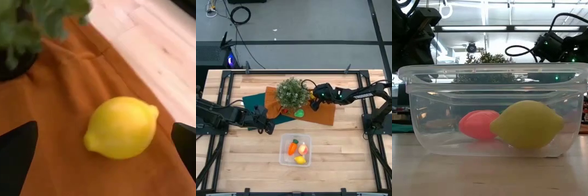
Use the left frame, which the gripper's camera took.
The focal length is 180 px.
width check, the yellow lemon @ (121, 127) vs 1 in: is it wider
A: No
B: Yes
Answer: B
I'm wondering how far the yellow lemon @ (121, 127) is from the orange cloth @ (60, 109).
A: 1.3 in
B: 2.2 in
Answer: B
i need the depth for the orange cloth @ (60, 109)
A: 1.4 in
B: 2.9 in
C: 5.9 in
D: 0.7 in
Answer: C
